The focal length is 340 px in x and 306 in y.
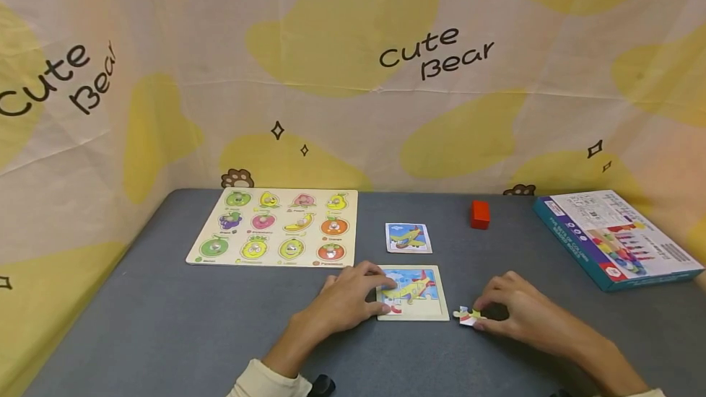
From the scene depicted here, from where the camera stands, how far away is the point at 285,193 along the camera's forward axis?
0.770 metres

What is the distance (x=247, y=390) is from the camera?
1.253 feet

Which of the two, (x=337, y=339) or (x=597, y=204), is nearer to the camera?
(x=337, y=339)

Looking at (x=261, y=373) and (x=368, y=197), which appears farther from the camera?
(x=368, y=197)

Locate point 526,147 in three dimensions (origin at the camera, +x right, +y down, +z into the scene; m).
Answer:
(0.359, -0.117, 0.699)

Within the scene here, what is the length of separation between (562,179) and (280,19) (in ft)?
2.224

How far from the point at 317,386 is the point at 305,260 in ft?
0.769

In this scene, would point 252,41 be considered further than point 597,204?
No

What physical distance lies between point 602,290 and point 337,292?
1.506 feet

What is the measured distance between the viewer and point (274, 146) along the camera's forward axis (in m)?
0.707

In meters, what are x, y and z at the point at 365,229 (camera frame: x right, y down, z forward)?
(0.026, 0.069, 0.692)

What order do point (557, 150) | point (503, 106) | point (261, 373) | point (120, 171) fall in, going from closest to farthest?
point (261, 373) < point (120, 171) < point (503, 106) < point (557, 150)

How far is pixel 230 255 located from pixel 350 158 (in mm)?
314

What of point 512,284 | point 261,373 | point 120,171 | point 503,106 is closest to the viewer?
point 261,373

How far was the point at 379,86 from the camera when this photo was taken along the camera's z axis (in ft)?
1.943

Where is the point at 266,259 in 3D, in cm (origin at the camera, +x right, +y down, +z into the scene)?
(-15.7, 12.2, 62.7)

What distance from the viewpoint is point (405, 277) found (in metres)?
0.592

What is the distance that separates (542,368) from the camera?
48.0 cm

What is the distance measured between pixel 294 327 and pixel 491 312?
0.311 meters

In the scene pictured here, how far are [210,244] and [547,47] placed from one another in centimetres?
70.7

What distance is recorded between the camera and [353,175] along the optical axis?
2.455ft

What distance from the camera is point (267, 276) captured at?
1.974 ft

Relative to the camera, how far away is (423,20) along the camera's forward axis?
0.513 metres
